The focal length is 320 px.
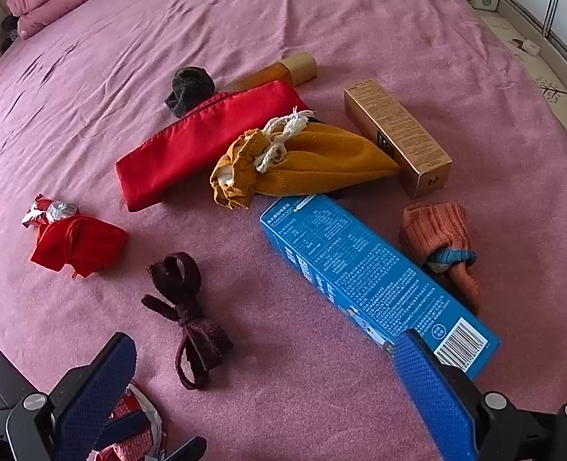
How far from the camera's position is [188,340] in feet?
0.732

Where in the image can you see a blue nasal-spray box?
[367, 279]

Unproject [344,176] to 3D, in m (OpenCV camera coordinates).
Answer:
(0.044, -0.038, 0.225)

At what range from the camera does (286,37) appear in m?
0.413

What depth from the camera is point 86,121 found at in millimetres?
426

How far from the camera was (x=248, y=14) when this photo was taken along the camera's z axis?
18.71 inches

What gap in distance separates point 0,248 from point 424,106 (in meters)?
0.589

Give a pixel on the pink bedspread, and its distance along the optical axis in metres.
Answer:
[320,21], 0.426 metres

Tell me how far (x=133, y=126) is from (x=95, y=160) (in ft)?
0.229

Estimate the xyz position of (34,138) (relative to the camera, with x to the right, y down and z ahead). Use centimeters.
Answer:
(-45.8, -17.8, 45.3)

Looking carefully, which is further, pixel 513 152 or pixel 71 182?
pixel 71 182

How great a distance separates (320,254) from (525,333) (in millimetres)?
178

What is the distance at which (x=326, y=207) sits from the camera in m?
0.221

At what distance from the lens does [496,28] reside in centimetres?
121.8

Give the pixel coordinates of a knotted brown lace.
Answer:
(188, 316)

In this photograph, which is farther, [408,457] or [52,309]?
[52,309]

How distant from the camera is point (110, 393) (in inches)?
3.37

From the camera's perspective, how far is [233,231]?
27.6cm

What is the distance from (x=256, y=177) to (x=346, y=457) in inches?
7.94

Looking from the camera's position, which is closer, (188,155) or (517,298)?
(517,298)
